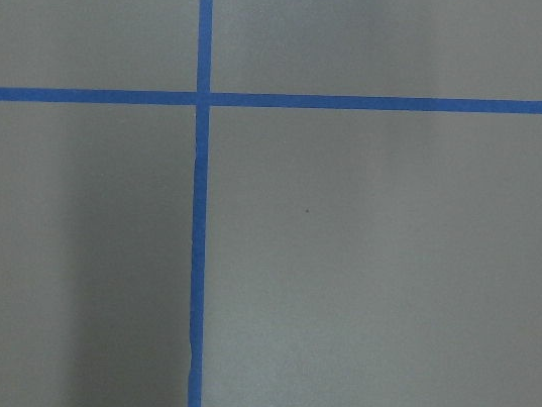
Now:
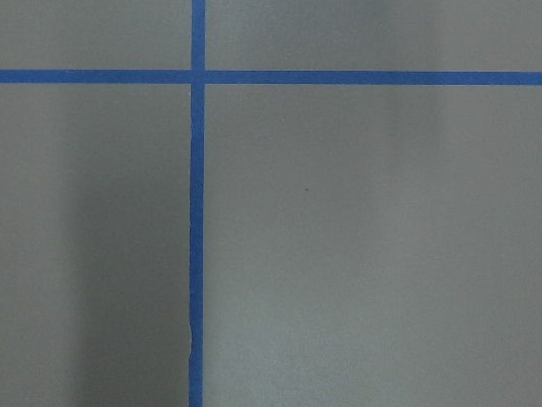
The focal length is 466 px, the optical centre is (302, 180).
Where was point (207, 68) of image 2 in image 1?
[212, 90]
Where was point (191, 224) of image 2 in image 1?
[193, 243]
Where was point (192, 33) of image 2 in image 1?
[198, 56]
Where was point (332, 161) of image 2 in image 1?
[332, 183]
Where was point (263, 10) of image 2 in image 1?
[268, 35]
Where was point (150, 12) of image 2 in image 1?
[158, 35]
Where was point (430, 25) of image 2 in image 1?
[429, 53]
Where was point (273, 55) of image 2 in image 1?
[276, 79]
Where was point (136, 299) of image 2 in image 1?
[137, 316]
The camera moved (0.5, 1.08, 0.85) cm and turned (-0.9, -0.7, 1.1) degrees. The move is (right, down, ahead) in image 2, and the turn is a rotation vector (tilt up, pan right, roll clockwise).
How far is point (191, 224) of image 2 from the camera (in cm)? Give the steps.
Same point in image 1: (193, 243)
Lens distortion: small
Corrected for the turn = (193, 243) rotated by (0.9, 0.7, -1.1) degrees = (200, 237)
Shift in y = 237 − 224 = 13 px
Pixels from centre = 237 − 180 = 57 px
Depth = (focal length × move down − pixels from centre × move ahead) ÷ shift = (466 × 1.08 − 57 × 0.85) ÷ 13 = (503.28 − 48.45) ÷ 13 = 454.83 ÷ 13 = 35.0 cm
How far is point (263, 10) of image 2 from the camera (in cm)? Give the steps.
Same point in image 1: (268, 35)
Lens distortion: small
Corrected for the turn = (268, 35) rotated by (0.9, 0.7, -1.1) degrees = (271, 28)
Shift in y = 28 − 10 = 18 px
Pixels from centre = 28 − 180 = -152 px
Depth = (focal length × move down − pixels from centre × move ahead) ÷ shift = (466 × 1.08 − (-152) × 0.85) ÷ 18 = (503.28 − (-129.2)) ÷ 18 = 632.48 ÷ 18 = 35.1 cm
